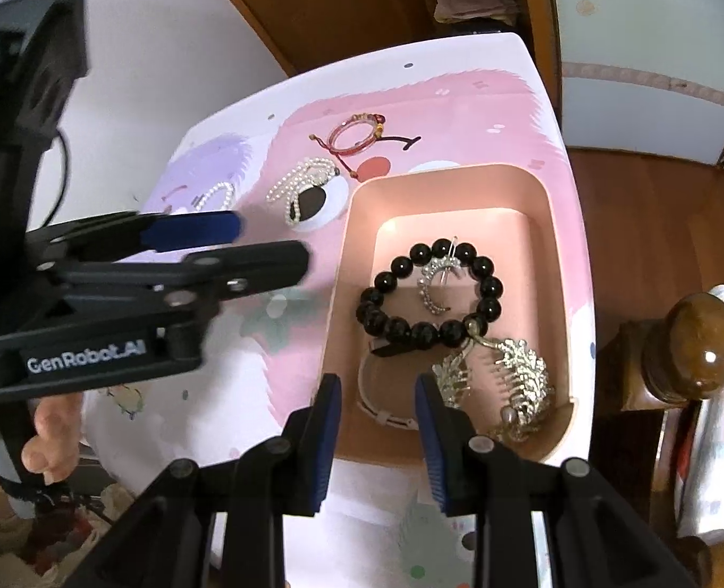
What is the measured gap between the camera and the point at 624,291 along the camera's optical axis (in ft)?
2.293

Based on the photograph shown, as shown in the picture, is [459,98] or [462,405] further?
[459,98]

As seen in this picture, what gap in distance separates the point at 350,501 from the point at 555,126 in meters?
0.341

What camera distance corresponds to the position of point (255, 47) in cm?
126.7

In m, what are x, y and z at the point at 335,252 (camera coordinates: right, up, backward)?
(-0.022, 0.034, -0.263)

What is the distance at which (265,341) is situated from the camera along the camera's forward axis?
0.258 meters

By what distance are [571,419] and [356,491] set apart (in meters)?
0.139

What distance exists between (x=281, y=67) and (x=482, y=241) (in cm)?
184.4

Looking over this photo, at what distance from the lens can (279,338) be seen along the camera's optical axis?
252 mm

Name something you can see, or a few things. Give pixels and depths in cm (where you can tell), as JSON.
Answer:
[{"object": "pale strap", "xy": [381, 415], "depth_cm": 17.3}, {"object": "small sparkly silver moon clip", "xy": [436, 268], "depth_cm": 20.9}, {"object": "pink tray", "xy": [552, 273], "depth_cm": 16.0}, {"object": "small white pearl ring-shaped bracelet", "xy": [217, 195]}]

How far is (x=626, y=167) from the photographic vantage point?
0.803 metres

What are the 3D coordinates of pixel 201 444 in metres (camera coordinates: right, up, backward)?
(-0.147, -0.135, -0.246)

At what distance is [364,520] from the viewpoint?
0.172 m

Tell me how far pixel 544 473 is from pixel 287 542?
8.15 inches

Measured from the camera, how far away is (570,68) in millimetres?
627

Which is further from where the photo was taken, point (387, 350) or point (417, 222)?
point (417, 222)

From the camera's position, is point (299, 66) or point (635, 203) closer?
point (635, 203)

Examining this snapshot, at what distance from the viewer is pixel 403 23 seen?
1.137 metres
